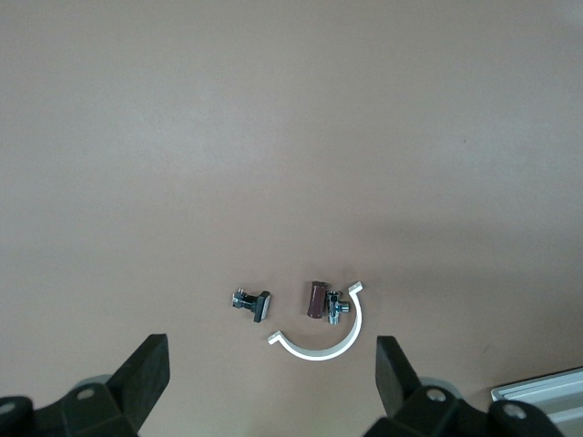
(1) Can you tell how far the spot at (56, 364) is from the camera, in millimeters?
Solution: 685 mm.
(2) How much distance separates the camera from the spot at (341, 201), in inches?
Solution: 24.6 in.
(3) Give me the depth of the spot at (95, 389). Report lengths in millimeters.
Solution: 107 mm.
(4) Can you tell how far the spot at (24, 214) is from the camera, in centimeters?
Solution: 64.4 cm.
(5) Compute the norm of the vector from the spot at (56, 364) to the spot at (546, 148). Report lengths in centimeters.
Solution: 98.7 cm.
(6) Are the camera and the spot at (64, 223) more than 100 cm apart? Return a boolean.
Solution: False
